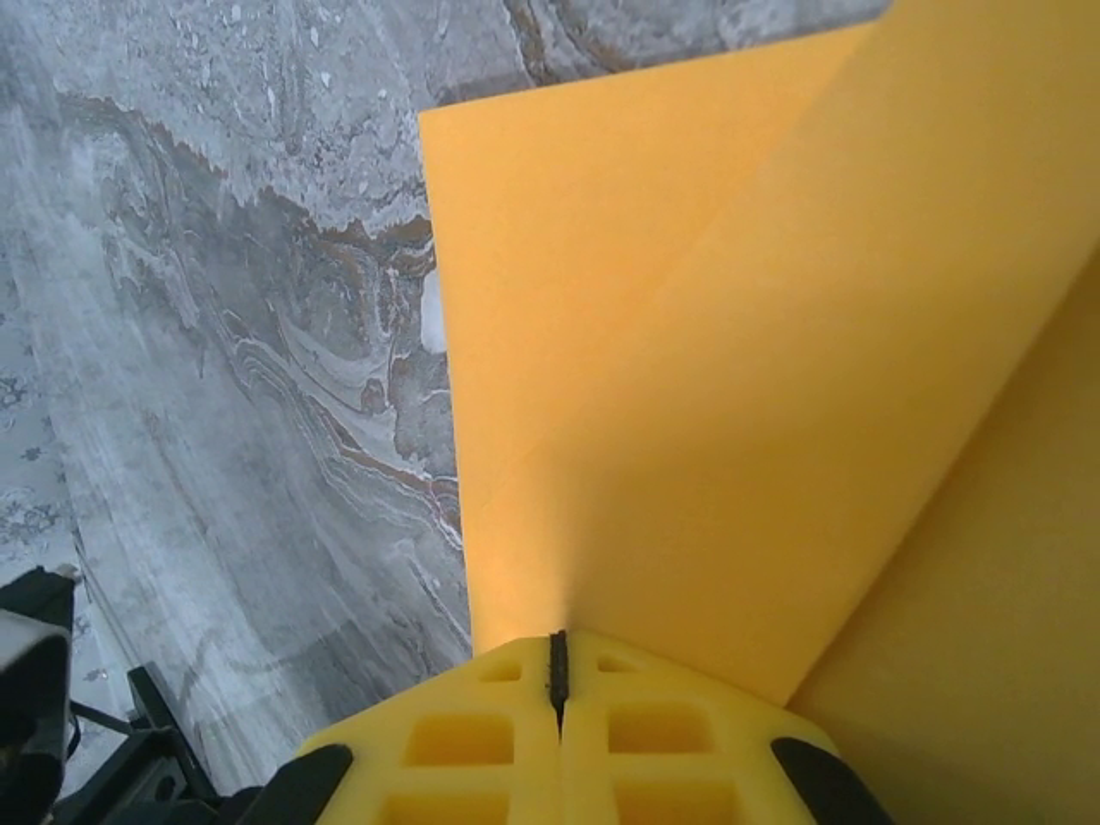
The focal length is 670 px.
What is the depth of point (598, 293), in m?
0.08
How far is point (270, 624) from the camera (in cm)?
20.5
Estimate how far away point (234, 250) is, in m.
0.15
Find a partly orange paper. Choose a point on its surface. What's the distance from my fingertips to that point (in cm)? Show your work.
Where the fingertips would meet: at (559, 667), depth: about 9.3 cm
Partly orange paper: at (750, 282), depth: about 6.4 cm
Forward = object depth - fingertip depth = 6.4 - 9.3 = -2.9 cm
Right of the fingertips: about 1.8 cm
Down from the fingertips: about -4.8 cm
Straight-line distance = sqrt(forward^2 + right^2 + down^2) = sqrt((-2.9)^2 + 1.8^2 + (-4.8)^2) = 5.9 cm
